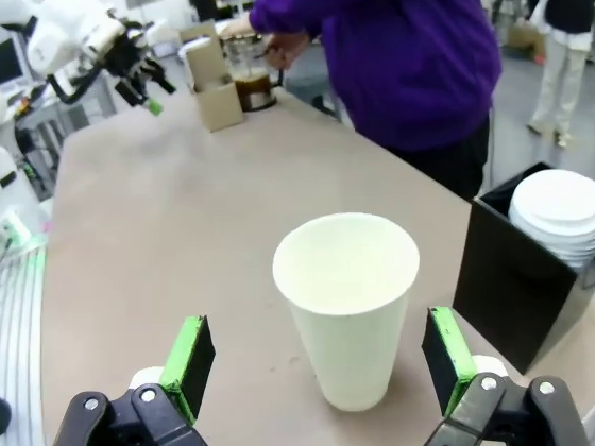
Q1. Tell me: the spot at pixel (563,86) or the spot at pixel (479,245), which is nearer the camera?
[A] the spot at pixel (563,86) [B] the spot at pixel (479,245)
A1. [B]

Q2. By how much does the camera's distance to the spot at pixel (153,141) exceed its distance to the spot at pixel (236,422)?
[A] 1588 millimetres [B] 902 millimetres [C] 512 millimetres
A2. [C]

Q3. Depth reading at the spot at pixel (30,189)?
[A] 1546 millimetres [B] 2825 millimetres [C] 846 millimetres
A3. [C]

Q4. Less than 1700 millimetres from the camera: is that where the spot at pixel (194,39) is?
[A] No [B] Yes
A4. [B]

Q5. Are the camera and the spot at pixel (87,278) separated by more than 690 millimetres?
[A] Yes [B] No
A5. [B]

